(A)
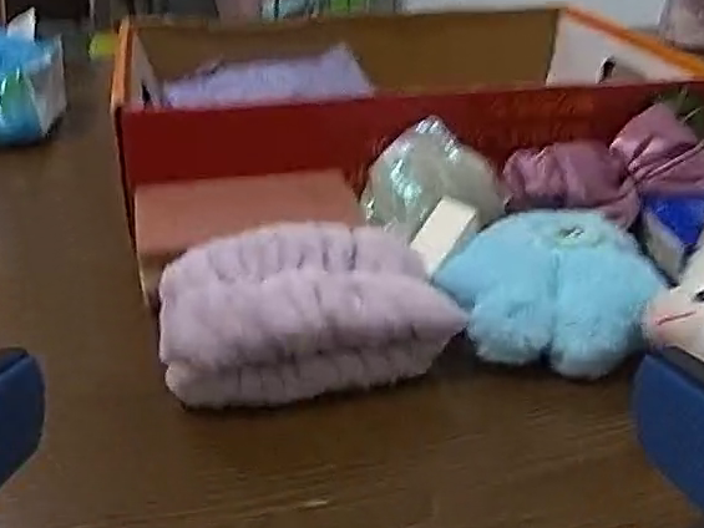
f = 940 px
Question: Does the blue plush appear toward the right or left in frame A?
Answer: right

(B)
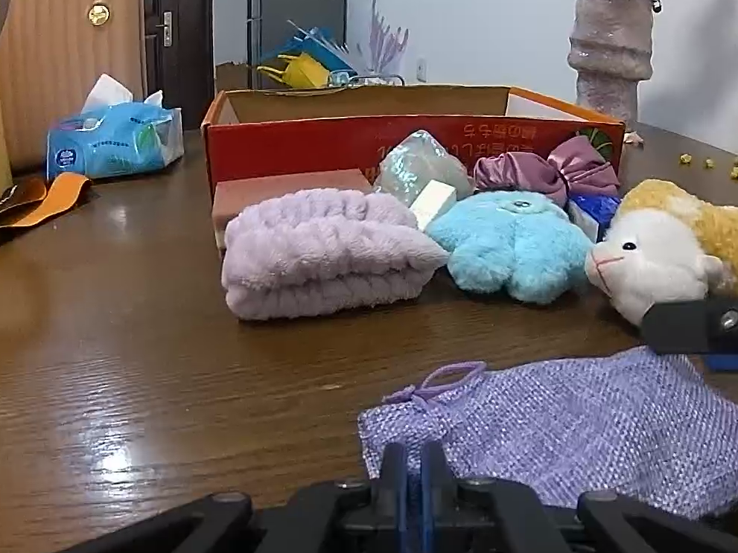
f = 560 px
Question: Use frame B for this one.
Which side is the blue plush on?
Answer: right

